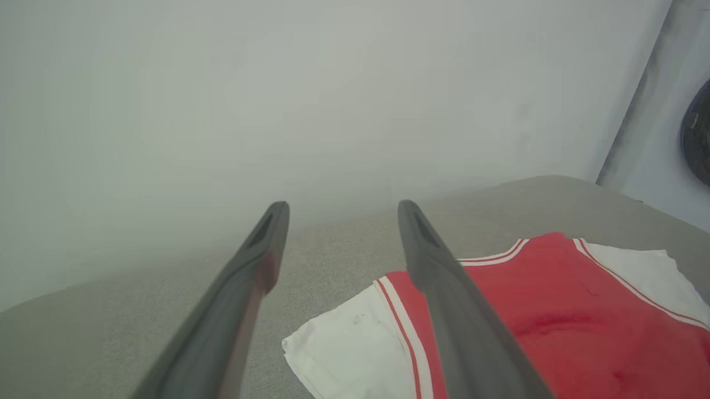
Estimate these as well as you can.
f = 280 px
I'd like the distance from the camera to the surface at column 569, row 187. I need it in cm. 61 centimetres.
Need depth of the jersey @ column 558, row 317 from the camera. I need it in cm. I'd say 28 centimetres.
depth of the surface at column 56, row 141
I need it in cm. I'd say 42 centimetres.
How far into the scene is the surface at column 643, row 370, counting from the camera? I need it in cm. I'd say 22 centimetres.
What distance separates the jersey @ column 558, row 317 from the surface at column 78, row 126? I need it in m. ~0.71 metres
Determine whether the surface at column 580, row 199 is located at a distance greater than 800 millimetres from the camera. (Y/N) N
